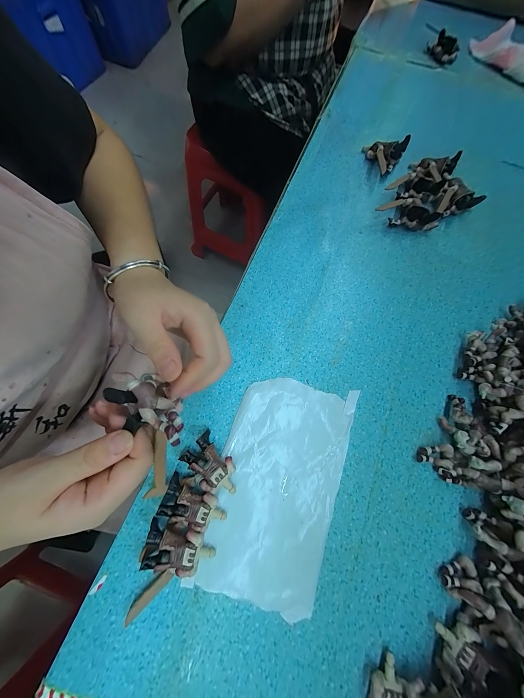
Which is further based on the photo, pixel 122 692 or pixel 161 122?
pixel 161 122

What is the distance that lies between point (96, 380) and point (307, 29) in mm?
709

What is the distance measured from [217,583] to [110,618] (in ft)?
0.29

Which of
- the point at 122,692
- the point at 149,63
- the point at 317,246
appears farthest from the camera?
the point at 149,63

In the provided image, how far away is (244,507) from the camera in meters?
0.23

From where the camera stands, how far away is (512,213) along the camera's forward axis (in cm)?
35.9

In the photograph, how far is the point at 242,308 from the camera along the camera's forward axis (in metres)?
0.29

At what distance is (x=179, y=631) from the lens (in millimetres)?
198

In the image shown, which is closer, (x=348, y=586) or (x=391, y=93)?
(x=348, y=586)

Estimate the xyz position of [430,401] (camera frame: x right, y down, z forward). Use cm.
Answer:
(18.7, 5.8, 26.5)

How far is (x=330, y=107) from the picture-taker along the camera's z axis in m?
0.39

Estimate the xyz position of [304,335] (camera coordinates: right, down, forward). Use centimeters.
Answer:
(5.0, -1.5, 28.0)

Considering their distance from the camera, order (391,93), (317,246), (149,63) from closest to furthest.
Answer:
(317,246), (391,93), (149,63)

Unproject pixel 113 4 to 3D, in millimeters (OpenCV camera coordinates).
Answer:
(-705, -1634, 1127)

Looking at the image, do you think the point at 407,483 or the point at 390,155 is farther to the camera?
the point at 390,155

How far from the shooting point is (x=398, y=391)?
0.27 m

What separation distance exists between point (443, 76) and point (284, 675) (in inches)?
34.06

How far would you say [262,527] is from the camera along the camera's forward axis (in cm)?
22.1

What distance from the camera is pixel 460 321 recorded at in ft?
0.97

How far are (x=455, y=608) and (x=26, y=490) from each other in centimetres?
34.8

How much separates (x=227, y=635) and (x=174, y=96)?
2.14 meters

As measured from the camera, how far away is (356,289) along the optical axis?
30.3cm

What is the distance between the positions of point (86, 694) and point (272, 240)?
1.502ft
